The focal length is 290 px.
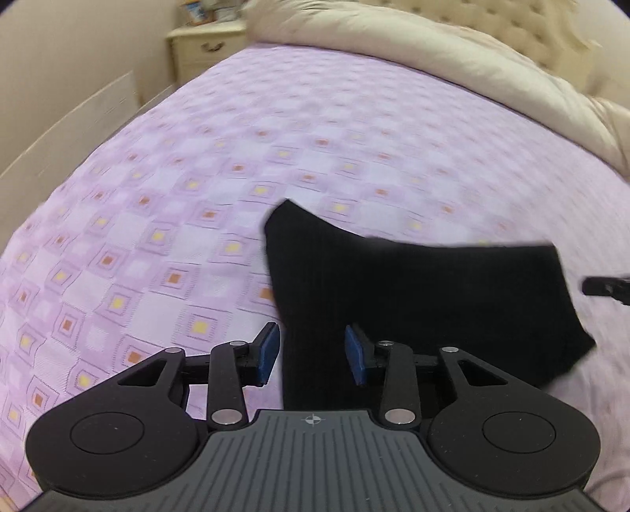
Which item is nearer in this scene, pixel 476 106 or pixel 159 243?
pixel 159 243

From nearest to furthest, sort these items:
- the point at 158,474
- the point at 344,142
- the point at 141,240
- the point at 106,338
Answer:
1. the point at 158,474
2. the point at 106,338
3. the point at 141,240
4. the point at 344,142

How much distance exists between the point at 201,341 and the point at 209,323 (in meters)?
0.016

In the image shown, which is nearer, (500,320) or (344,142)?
(500,320)

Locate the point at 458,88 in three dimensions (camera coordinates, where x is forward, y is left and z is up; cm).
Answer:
(69.6, -42.5, 52.4)

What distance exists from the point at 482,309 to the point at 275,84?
55.9 centimetres

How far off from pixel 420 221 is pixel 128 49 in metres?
1.472

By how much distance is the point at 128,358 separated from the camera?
19.2 centimetres

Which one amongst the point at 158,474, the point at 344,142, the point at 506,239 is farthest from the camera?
the point at 344,142

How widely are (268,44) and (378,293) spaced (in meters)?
0.959

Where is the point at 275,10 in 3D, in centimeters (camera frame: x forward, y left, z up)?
(67.5, 12.9, 80.3)

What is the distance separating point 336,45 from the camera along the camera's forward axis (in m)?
0.731

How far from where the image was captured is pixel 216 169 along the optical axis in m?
0.334

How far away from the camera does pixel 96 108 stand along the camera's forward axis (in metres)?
0.855

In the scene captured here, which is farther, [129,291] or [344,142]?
[344,142]

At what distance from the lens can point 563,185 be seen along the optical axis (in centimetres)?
46.3

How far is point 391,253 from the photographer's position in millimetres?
251

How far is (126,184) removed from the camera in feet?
1.013

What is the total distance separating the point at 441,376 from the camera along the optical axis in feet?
0.279

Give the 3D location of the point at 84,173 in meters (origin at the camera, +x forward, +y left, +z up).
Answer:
(0.320, 0.343, 0.133)

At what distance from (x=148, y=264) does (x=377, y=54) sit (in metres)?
0.874

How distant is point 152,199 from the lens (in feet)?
0.974

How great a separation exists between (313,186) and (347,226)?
6.9cm
